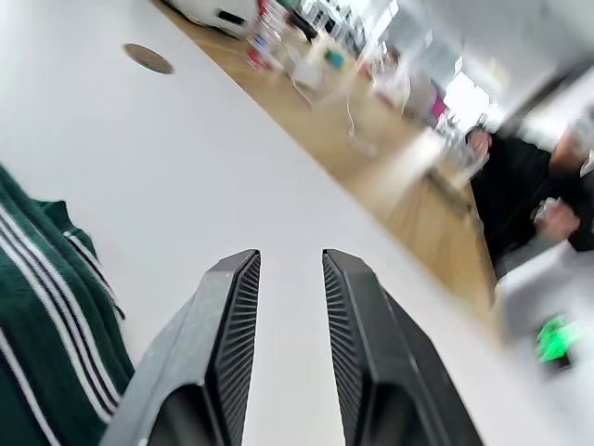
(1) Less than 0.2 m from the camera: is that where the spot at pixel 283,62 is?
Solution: no
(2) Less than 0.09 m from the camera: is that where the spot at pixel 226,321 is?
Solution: yes
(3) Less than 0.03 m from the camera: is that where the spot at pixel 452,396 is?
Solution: no
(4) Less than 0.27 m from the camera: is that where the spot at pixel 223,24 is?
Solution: no
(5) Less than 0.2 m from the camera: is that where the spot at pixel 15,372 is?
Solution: yes
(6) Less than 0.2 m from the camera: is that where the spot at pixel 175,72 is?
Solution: no
